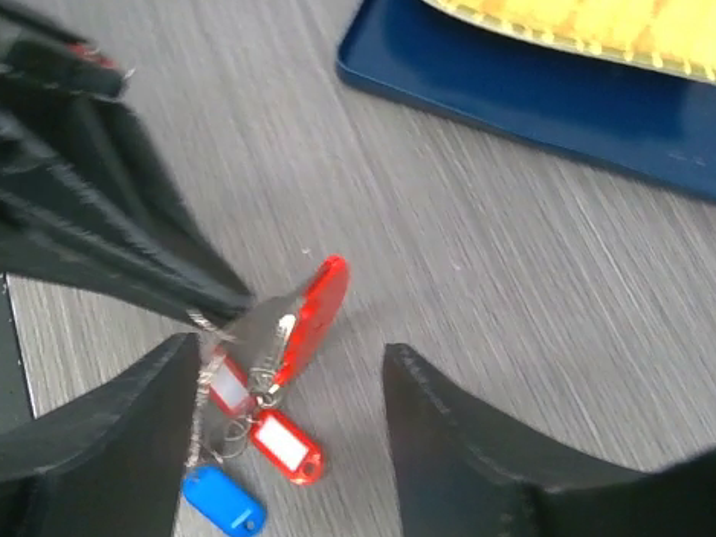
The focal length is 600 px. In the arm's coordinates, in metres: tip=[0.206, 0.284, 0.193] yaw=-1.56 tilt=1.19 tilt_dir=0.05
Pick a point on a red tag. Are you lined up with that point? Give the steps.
Red tag: pixel (277, 437)
Going straight down, the gripper lands at: (318, 420)
Error right in the image ~ -0.019 m
Error up in the image ~ -0.010 m
Image right, in the arm's axes = (cos(yaw), sin(yaw)) = (cos(-1.56), sin(-1.56)) = (0.011, -1.000)
Image up, in the arm's axes = (-sin(yaw), cos(yaw)) = (1.000, 0.011)
Move = error right * image right + error up * image up = -0.019 * (0.011, -1.000) + (-0.010) * (1.000, 0.011) = (-0.010, 0.019) m
New position = tip + move = (0.206, 0.284) + (-0.010, 0.019) = (0.196, 0.303) m
Distance to move = sqrt((-0.010)**2 + 0.019**2) = 0.021 m
Lined up (within 0.02 m)? 0.021 >= 0.02, so no
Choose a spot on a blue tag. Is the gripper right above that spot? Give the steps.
Blue tag: pixel (212, 493)
Going straight down, the gripper lands at: (318, 420)
Error right in the image ~ -0.051 m
Error up in the image ~ -0.036 m
Image right, in the arm's axes = (cos(yaw), sin(yaw)) = (cos(-1.56), sin(-1.56)) = (0.011, -1.000)
Image up, in the arm's axes = (-sin(yaw), cos(yaw)) = (1.000, 0.011)
Move = error right * image right + error up * image up = -0.051 * (0.011, -1.000) + (-0.036) * (1.000, 0.011) = (-0.037, 0.051) m
New position = tip + move = (0.206, 0.284) + (-0.037, 0.051) = (0.169, 0.335) m
Distance to move = sqrt((-0.037)**2 + 0.051**2) = 0.063 m
Lined up (within 0.02 m)? 0.063 >= 0.02, so no
